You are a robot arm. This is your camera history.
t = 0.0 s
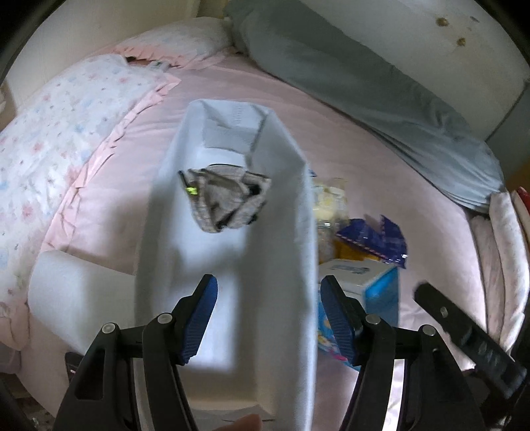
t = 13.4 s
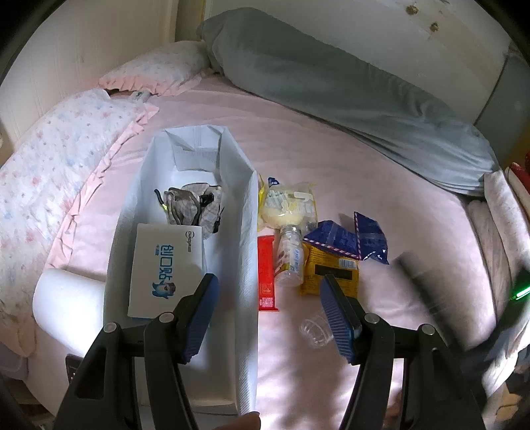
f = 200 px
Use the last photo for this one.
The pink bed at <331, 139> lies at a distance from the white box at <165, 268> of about 19.0 inches.
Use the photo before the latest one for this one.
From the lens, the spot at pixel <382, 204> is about 13.7 inches away.
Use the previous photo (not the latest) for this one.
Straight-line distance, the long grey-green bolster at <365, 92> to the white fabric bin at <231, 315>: 23.9 inches.
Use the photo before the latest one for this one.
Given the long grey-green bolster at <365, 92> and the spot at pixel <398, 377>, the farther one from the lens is the long grey-green bolster at <365, 92>.
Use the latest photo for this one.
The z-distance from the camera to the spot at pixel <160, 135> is 9.3 inches.
